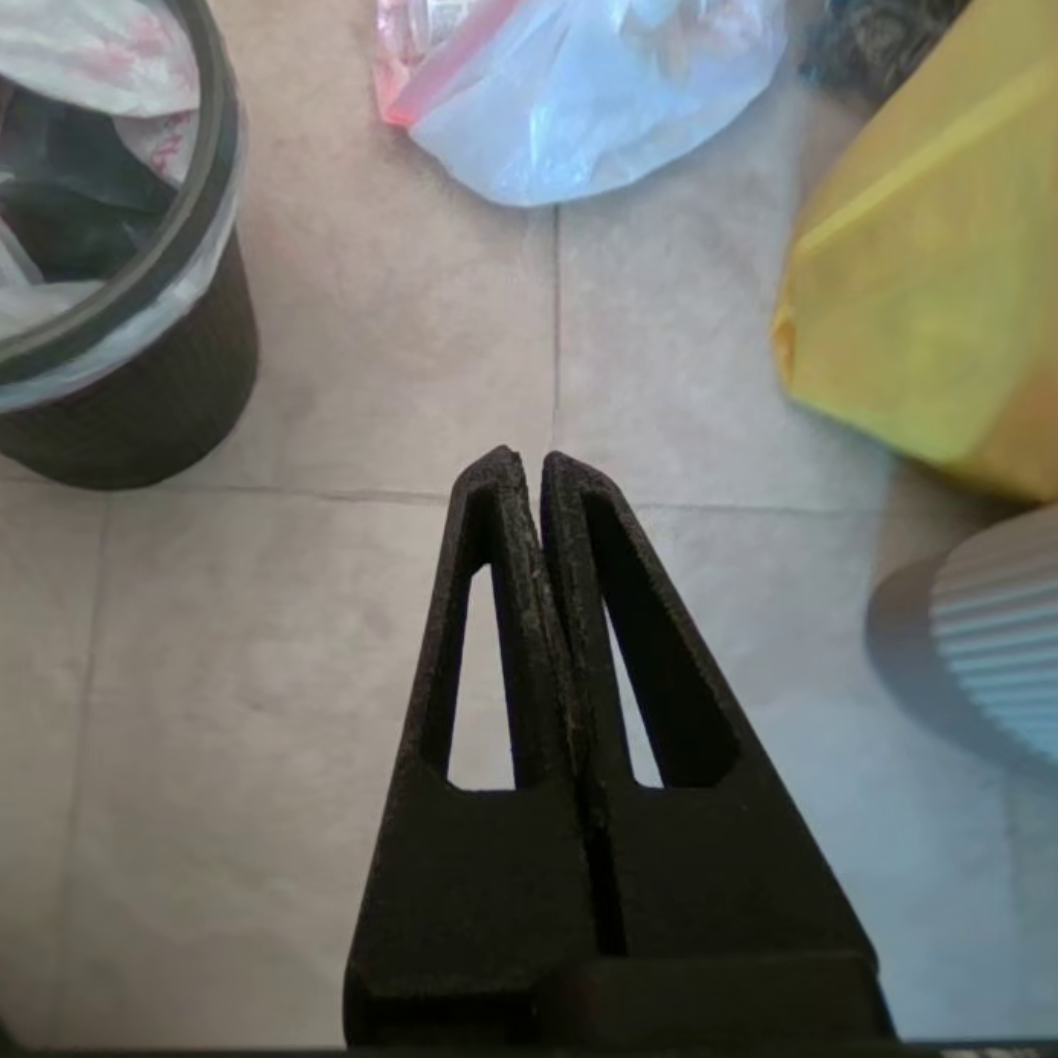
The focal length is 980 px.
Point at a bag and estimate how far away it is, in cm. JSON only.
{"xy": [600, 66], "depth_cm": 56.8}
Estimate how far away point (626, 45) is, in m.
0.558
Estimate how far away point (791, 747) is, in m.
0.646
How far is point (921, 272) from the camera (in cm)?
56.2
